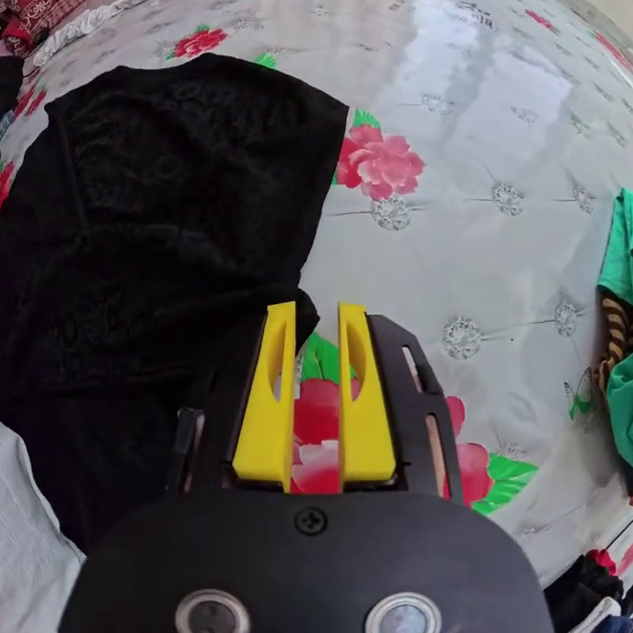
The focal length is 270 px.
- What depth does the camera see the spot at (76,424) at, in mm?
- 174 mm
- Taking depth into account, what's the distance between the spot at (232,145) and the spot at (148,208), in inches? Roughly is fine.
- 4 in
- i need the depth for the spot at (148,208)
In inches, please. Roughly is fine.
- 7 in
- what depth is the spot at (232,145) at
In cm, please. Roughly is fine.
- 19 cm
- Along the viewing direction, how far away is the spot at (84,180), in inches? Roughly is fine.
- 8 in
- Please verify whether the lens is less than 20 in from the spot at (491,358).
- yes
